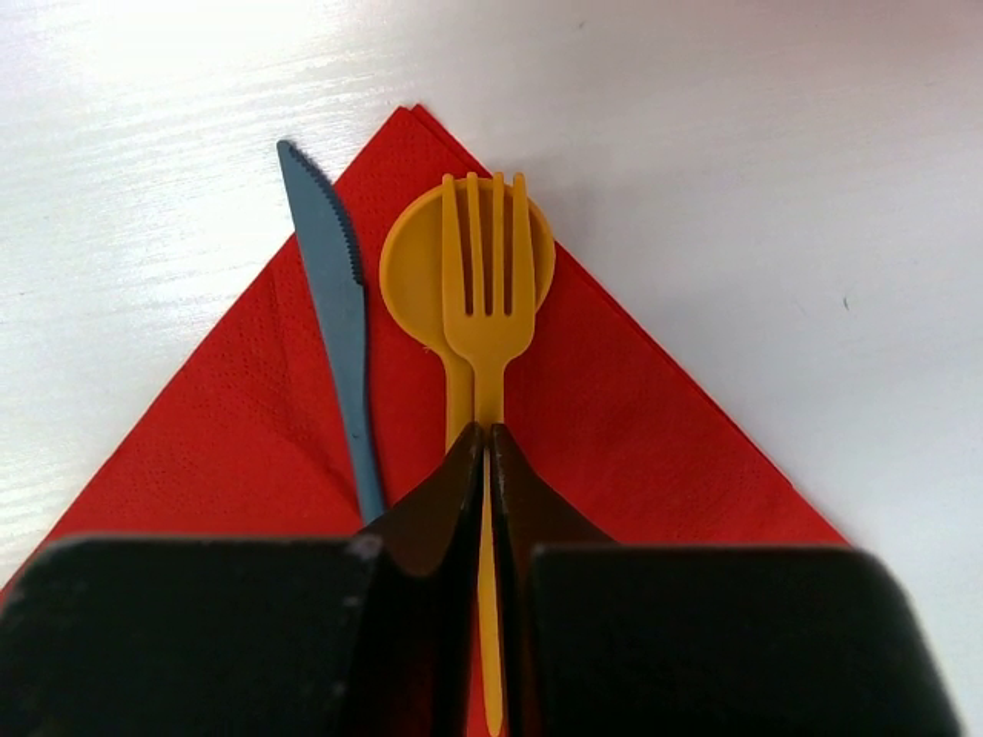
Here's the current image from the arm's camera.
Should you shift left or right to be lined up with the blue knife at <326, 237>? left
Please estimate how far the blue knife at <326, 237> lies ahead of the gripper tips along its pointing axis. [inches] 1.4 in
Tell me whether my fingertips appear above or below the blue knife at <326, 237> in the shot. below
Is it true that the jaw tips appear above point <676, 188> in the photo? nope
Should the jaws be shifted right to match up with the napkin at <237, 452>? nope
